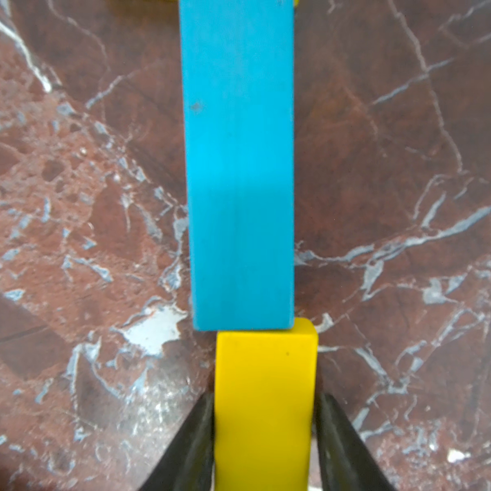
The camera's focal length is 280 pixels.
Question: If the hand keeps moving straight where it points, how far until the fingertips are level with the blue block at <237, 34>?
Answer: 2.4 centimetres.

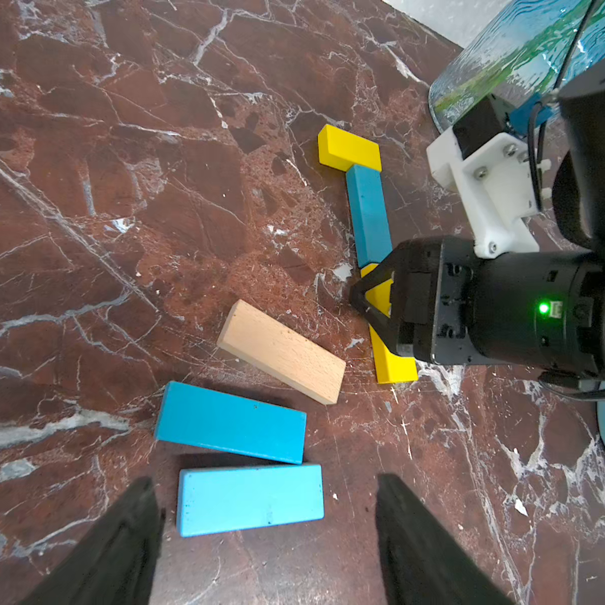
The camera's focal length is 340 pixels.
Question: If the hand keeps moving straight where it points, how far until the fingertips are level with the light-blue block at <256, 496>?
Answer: 6.3 centimetres.

